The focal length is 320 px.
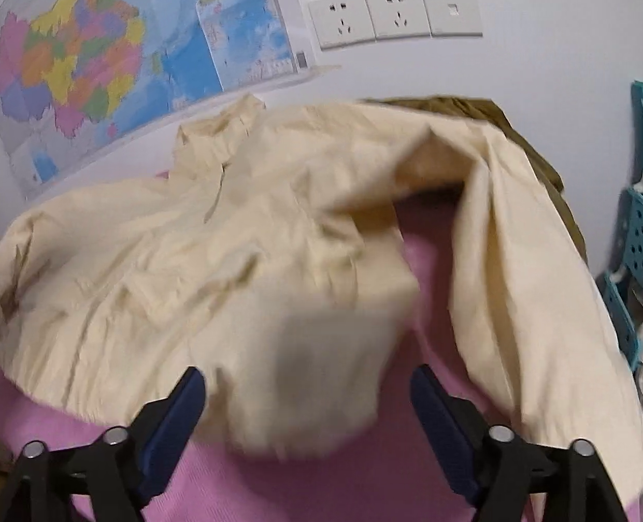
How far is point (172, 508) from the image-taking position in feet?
0.441

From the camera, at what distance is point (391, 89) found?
42.6 cm

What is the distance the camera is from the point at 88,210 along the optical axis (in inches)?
16.34

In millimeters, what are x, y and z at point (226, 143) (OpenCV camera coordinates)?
(-142, -183, 451)

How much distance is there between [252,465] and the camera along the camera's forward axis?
15.3cm

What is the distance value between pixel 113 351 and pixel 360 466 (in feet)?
0.697

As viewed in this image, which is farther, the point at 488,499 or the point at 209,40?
the point at 209,40

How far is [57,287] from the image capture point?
0.992ft

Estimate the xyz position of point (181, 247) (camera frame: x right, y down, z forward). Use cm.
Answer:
(-13.6, -1.6, 28.9)

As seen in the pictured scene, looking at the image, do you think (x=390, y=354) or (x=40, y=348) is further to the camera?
(x=40, y=348)

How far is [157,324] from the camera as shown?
22.8 centimetres

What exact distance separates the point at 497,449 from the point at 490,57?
0.482 meters

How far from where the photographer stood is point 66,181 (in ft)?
2.029

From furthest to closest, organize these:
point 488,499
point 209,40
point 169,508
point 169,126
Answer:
point 169,126, point 209,40, point 169,508, point 488,499

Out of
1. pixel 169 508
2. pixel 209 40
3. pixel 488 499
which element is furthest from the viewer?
pixel 209 40

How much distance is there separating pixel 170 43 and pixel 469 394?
0.630 meters

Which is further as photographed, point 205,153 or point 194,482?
point 205,153

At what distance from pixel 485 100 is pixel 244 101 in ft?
1.255

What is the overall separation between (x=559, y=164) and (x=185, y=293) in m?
0.591

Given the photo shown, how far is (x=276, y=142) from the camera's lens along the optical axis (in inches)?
12.22

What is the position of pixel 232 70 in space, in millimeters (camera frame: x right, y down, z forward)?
(-139, -317, 442)

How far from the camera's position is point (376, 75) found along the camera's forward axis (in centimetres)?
41.3

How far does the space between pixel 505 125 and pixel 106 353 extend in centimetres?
57.2
